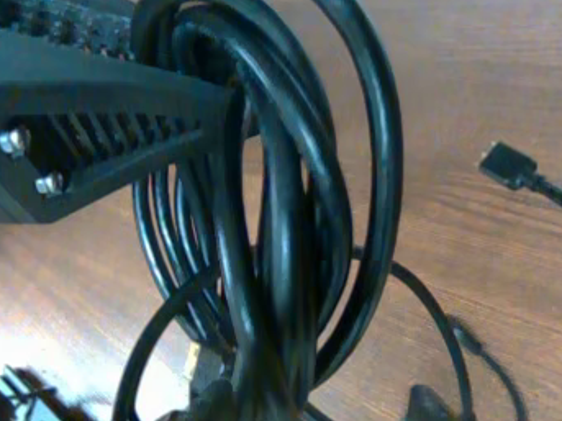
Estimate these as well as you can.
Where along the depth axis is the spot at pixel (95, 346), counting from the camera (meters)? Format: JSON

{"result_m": 0.60}

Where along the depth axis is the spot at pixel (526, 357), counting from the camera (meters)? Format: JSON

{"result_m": 0.35}

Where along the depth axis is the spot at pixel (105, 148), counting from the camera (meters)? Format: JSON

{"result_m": 0.16}

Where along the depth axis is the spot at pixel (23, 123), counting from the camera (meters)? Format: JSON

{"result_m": 0.14}

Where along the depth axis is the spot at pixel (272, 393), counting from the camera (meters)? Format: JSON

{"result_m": 0.11}

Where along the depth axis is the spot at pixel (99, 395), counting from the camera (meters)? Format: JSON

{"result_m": 0.56}

